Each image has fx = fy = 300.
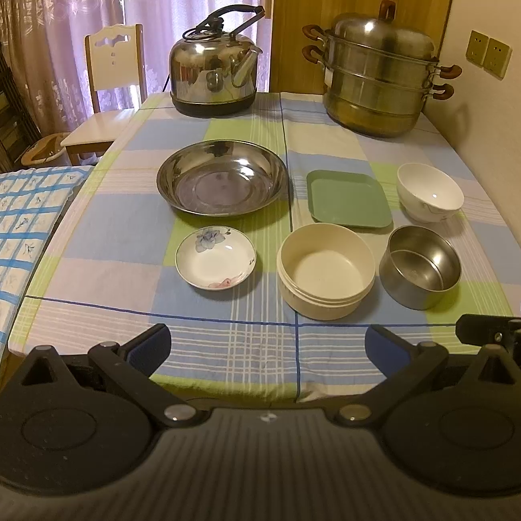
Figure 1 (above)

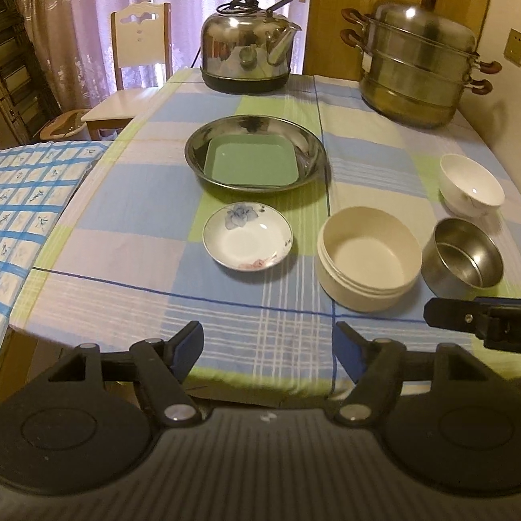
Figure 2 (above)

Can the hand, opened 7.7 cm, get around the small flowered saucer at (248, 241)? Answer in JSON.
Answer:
{"value": false}
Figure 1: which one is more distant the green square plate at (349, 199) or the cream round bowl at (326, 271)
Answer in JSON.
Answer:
{"value": "green square plate"}
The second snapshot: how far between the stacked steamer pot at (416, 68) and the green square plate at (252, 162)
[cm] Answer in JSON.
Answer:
{"value_cm": 40}
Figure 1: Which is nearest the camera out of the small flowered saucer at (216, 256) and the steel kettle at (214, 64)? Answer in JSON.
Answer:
{"value": "small flowered saucer"}
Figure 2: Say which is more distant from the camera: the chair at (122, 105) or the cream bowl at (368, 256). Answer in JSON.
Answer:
{"value": "chair"}
